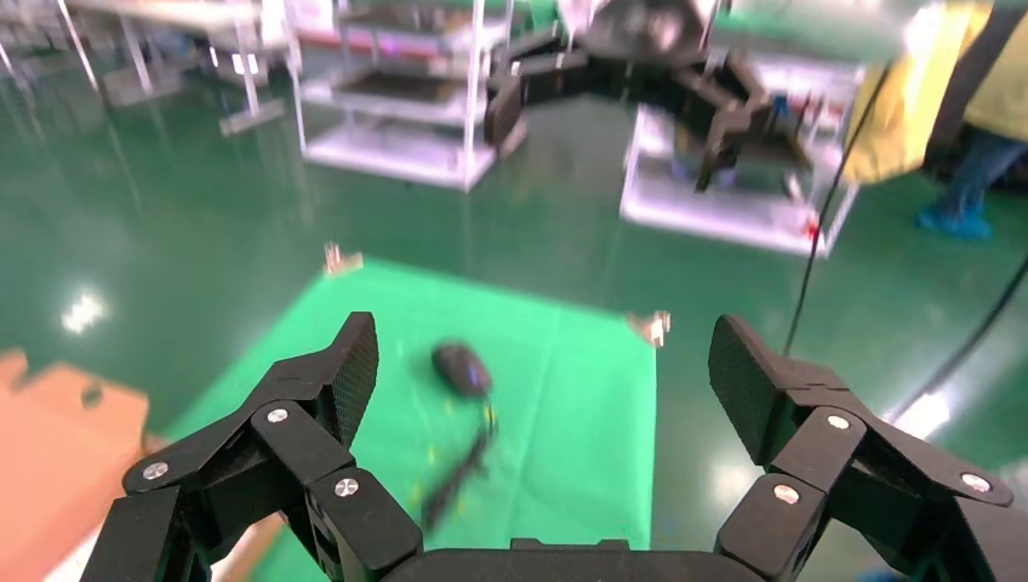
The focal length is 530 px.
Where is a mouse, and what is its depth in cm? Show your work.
Pixel: (461, 363)
Opposite edges: (441, 344), (485, 398)
Size in the image = sqrt((485 - 441)^2 + (398 - 344)^2) = 70 px
True size ≈ 9.4 cm
Distance = focal length * true size / size in the image = 530 * 9.4 / 70 = 71.2 cm
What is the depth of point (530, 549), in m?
0.073
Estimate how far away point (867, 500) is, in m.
0.101
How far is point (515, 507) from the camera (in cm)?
57.8
